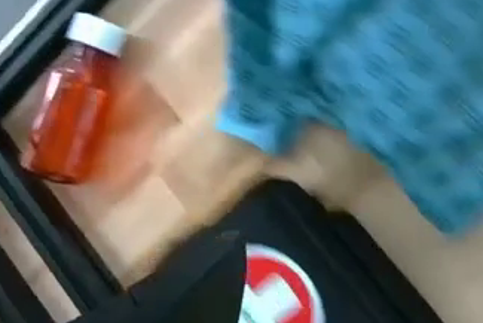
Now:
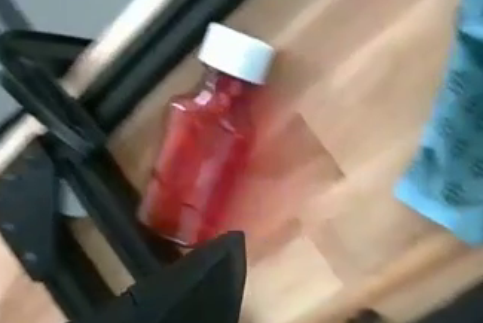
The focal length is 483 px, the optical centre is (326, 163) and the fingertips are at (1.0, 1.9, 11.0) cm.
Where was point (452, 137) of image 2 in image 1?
[240, 69]
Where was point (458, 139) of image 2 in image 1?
[245, 70]
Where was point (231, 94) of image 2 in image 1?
[94, 62]
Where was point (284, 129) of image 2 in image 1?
[137, 92]
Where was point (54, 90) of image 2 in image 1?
out of view
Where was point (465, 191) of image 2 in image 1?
[257, 111]
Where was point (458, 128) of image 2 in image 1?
[243, 62]
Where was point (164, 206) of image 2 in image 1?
[45, 153]
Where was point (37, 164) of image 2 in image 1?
out of view
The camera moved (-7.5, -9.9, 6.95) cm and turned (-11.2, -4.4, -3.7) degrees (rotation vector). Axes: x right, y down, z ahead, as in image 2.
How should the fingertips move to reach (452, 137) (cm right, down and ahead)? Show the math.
Match in image 1: (240, 69)
Lens distortion: small
With the camera's turn undone = (240, 69) rotated by (11.2, 4.4, 3.7) degrees = (284, -37)
Shift in y = -37 − 137 = -174 px
Pixels from centre = -37 − 163 = -200 px
Depth = (focal length × move down − pixels from centre × move ahead) / shift = (483 × (-9.9) − (-200) × 6.95) / (-174) = (-4781.7 − (-1390)) / (-174) = -3391.7 / (-174) = 19.5 cm
Right of the camera = (x − centre x) × depth / focal length = (452 − 326) × 19.5 / 483 = 5.1 cm
Down from the camera = (y − centre y) × depth / focal length = (137 − 163) × 19.5 / 483 = -1.0 cm
From the fingertips = (right, down, depth) − fingertips = (5.1, -1.0, 19.5) − (1.0, 1.9, 11.0) = (4.1, -2.9, 8.5) cm
Between the fingers? no
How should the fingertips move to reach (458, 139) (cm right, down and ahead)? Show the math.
Match in image 1: (245, 70)
Lens distortion: small
With the camera's turn undone = (245, 70) rotated by (11.2, 4.4, 3.7) degrees = (289, -36)
Shift in y = -36 − 139 = -175 px
Pixels from centre = -36 − 163 = -199 px
Depth = (focal length × move down − pixels from centre × move ahead) / shift = (483 × (-9.9) − (-199) × 6.95) / (-175) = (-4781.7 − (-1383.05)) / (-175) = -3398.65 / (-175) = 19.4 cm
Right of the camera = (x − centre x) × depth / focal length = (458 − 326) × 19.4 / 483 = 5.3 cm
Down from the camera = (y − centre y) × depth / focal length = (139 − 163) × 19.4 / 483 = -1.0 cm
From the fingertips = (right, down, depth) − fingertips = (5.3, -1.0, 19.4) − (1.0, 1.9, 11.0) = (4.3, -2.9, 8.4) cm
Between the fingers? no
